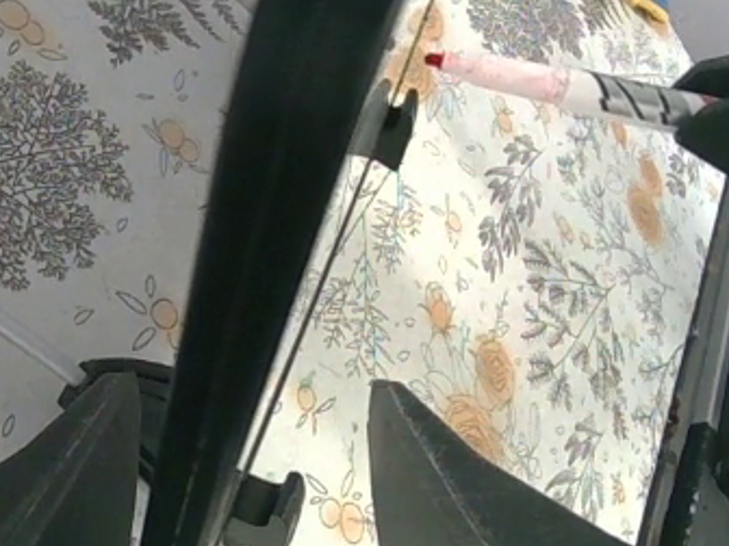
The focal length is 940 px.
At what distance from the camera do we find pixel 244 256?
0.238 feet

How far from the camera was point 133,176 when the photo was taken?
27.2 cm

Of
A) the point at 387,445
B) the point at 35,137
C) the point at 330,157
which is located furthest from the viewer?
the point at 35,137

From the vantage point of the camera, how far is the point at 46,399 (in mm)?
227

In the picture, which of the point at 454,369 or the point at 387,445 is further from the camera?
the point at 454,369

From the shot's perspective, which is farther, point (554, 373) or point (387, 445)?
point (554, 373)

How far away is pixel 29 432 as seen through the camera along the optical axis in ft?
0.723

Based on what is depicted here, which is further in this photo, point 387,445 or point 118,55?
point 118,55

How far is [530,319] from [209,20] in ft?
0.638

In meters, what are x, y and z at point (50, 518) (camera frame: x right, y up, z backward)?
(-0.029, -0.023, -0.085)

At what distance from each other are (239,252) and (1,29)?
0.699 ft

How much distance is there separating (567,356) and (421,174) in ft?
0.369

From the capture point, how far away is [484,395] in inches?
14.73

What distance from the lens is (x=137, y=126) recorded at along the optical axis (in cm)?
27.9

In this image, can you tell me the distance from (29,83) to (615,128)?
0.402 m

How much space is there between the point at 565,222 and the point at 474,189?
8.1cm

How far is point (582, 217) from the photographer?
49.8 cm

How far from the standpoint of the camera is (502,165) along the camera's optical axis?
0.450 metres

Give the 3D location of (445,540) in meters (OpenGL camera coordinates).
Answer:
(0.007, -0.025, -0.087)

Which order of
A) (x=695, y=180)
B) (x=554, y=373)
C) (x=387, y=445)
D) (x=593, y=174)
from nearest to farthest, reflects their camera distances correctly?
1. (x=387, y=445)
2. (x=554, y=373)
3. (x=593, y=174)
4. (x=695, y=180)

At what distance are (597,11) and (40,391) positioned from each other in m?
0.493

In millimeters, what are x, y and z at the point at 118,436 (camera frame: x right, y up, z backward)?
(-33, -22, -120)

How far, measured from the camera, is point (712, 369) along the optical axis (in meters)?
0.544
